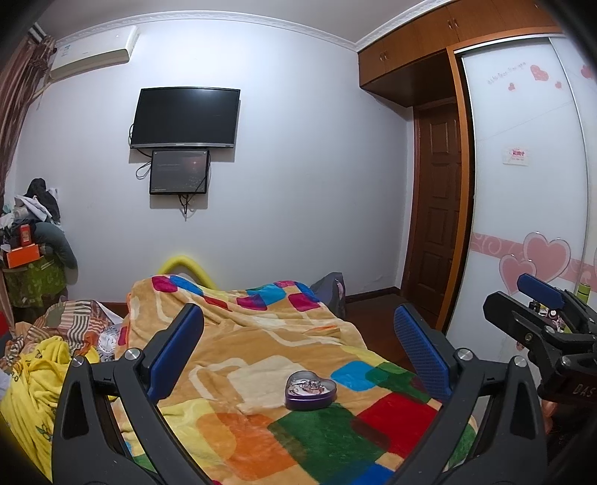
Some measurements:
Are the camera and the TV at (186,118) less than 0.5m apart?

No

Checking: how far is the spot at (269,130) from my camera right now? Use a full sentence.

The depth at the spot at (269,130) is 1.52m.

depth of the spot at (363,192)
Use a full sentence.

The picture puts the spot at (363,192) at a depth of 1.94m.

What distance is the colourful patchwork blanket at (261,347) from the camera at? Use a full sentence.

In this image, the depth of the colourful patchwork blanket at (261,347) is roughly 0.52m.

If I'm looking through this camera, how far away is the purple heart-shaped tin at (310,391)? Use a full sentence.

The camera is separated from the purple heart-shaped tin at (310,391) by 0.38m.

